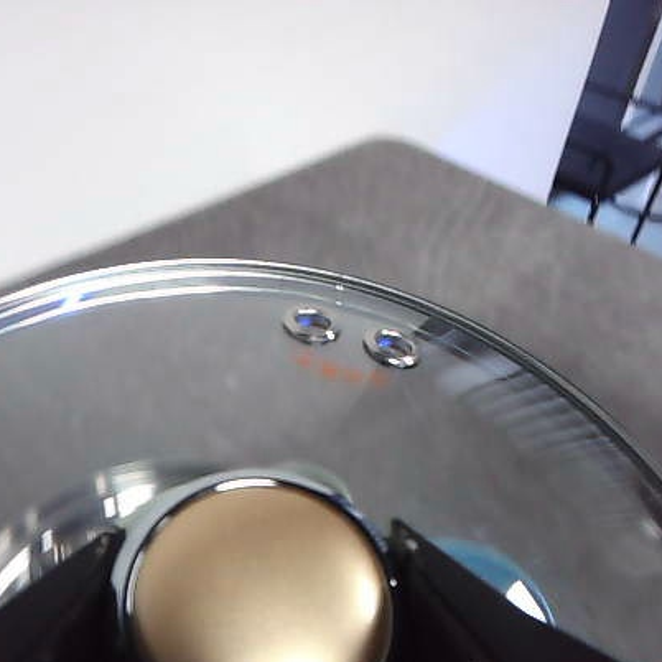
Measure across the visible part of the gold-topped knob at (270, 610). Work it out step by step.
Physical span ≈ 3.5 cm
Opposite edges: (130, 610), (389, 610)
Span in the image = 389 − 130 = 259 px
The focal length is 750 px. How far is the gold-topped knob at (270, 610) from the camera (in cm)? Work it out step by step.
Distance from the camera = focal length × physical span / span in the image = 750 × 3.5 / 259 = 10.1 cm
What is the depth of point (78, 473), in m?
0.18
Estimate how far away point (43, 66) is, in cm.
73.2
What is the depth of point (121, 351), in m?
0.20
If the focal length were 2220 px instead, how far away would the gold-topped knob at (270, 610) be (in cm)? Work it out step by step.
Distance from the camera = focal length × physical span / span in the image = 2220 × 3.5 / 259 = 30.0 cm
